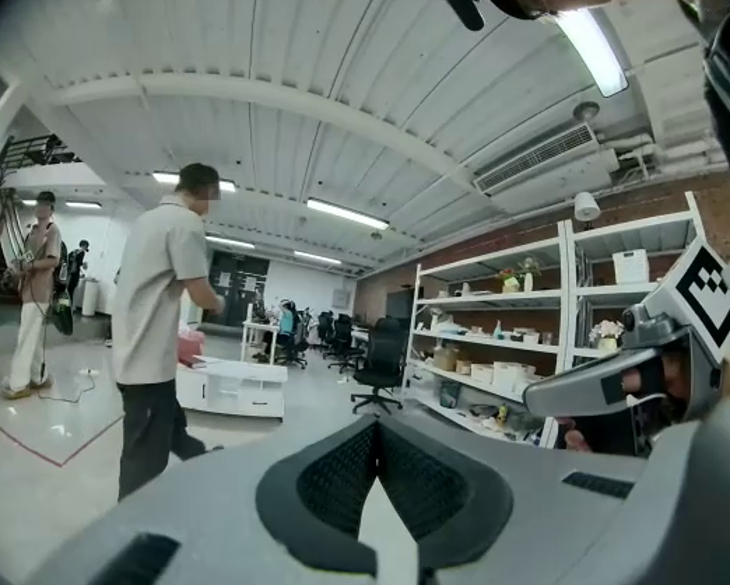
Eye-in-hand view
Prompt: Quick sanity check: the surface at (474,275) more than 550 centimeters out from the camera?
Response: No.

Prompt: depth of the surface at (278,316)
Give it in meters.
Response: 4.04 meters.

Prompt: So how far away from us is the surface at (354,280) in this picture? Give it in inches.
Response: 242 inches.

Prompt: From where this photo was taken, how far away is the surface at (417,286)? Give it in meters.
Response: 3.09 meters.

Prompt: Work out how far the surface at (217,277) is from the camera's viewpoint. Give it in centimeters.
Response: 538 centimeters.

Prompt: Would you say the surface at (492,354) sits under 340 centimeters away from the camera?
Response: Yes.

